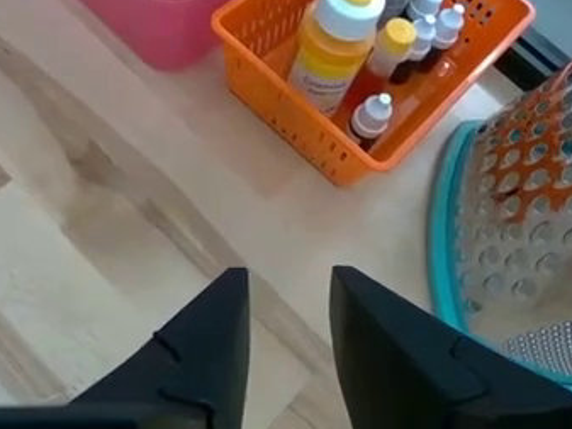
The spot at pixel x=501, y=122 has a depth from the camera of 29.1 cm.
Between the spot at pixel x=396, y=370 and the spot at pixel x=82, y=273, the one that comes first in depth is the spot at pixel x=396, y=370.
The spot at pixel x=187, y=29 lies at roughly 27.3 cm from the camera.
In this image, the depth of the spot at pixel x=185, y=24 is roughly 26.8 cm.
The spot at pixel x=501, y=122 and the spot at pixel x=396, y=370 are 24.7 cm apart.
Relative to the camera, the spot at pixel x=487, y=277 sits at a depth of 26.9 cm.
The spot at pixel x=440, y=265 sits 29.6 cm from the camera.
